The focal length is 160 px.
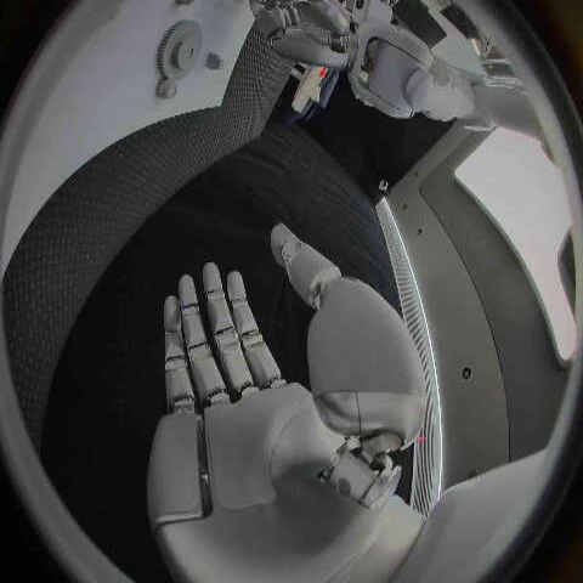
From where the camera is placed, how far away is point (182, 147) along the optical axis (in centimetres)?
20.9

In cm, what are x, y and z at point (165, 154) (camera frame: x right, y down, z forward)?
(-18.8, -17.0, 18.0)

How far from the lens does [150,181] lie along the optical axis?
0.178 metres

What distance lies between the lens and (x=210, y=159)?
332 millimetres

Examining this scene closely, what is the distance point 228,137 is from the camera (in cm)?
34.7

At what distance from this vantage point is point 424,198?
1.658 m

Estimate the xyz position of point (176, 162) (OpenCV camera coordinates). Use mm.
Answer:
(-194, -183, 217)

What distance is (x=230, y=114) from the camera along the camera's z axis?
0.910 ft

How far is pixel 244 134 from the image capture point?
0.421m

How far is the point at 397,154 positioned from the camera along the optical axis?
1.964 m

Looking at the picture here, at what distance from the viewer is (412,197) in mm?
1860

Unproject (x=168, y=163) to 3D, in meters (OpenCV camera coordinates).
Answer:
(-0.195, -0.169, 0.197)
